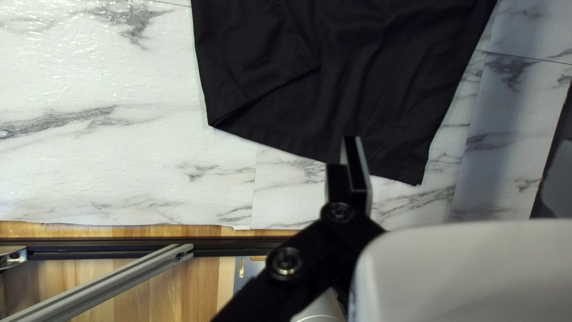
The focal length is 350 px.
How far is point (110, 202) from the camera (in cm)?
43.3
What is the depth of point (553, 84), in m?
0.527
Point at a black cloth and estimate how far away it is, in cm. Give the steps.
Pixel: (335, 42)
Edges: (200, 73), (462, 73)
Span in pixels = 462 - 200 = 262 px
True span ~ 34.8 cm
Distance = focal length * true span / span in pixels = 350 * 34.8 / 262 = 46.5 cm
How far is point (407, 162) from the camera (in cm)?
50.5
